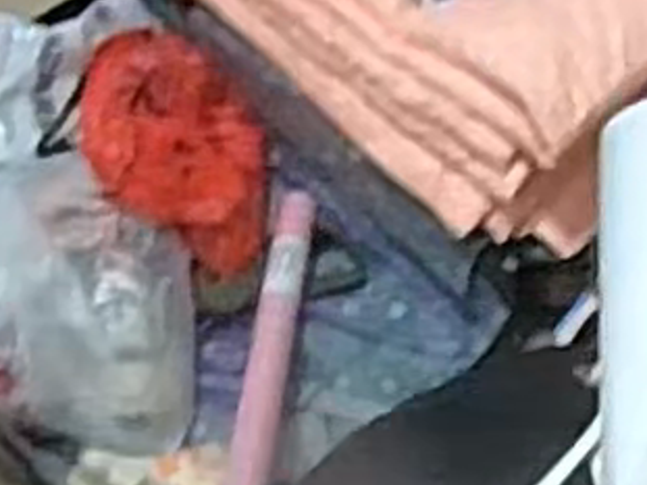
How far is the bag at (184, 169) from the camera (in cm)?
132.8
